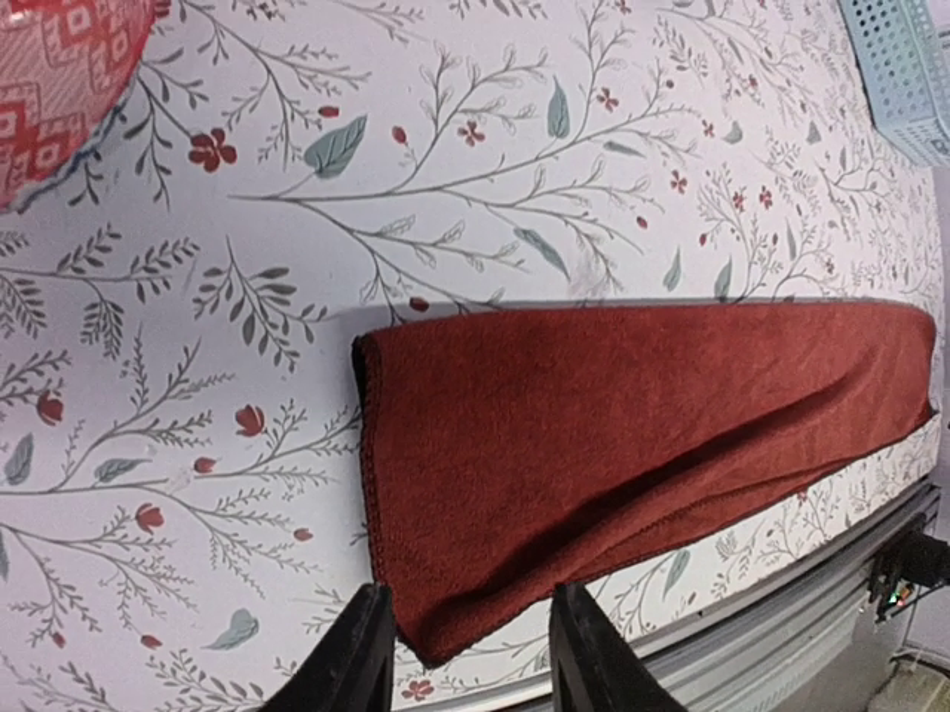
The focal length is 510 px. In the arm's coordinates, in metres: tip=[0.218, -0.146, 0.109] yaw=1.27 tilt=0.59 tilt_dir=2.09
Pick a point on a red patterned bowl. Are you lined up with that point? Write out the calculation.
Red patterned bowl: pixel (86, 58)
Where the gripper would land: (364, 480)
Offset right in the image ≈ -0.115 m
Offset up in the image ≈ 0.161 m
Image right, in the arm's axes = (cos(yaw), sin(yaw)) = (cos(1.27), sin(1.27)) = (0.296, 0.955)
Image up, in the arm's axes = (-sin(yaw), cos(yaw)) = (-0.955, 0.296)
Move = offset right × image right + offset up × image up = -0.115 × (0.296, 0.955) + 0.161 × (-0.955, 0.296) = (-0.188, -0.062) m
New position = tip + move = (0.218, -0.146) + (-0.188, -0.062) = (0.030, -0.208) m
Distance to move = √((-0.188)² + (-0.062)²) = 0.198 m
Lined up (within 0.02 m)? 0.198 ≥ 0.02, so no
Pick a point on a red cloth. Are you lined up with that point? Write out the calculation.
Red cloth: pixel (545, 448)
Where the gripper would land: (364, 480)
Offset right in the image ≈ 0.083 m
Offset up in the image ≈ 0.004 m
Image right, in the arm's axes = (cos(yaw), sin(yaw)) = (cos(1.27), sin(1.27)) = (0.296, 0.955)
Image up, in the arm's axes = (-sin(yaw), cos(yaw)) = (-0.955, 0.296)
Move = offset right × image right + offset up × image up = 0.083 × (0.296, 0.955) + 0.004 × (-0.955, 0.296) = (0.021, 0.080) m
New position = tip + move = (0.218, -0.146) + (0.021, 0.080) = (0.239, -0.066) m
Distance to move = √(0.021² + 0.080²) = 0.083 m
Lined up (within 0.02 m)? 0.083 ≥ 0.02, so no
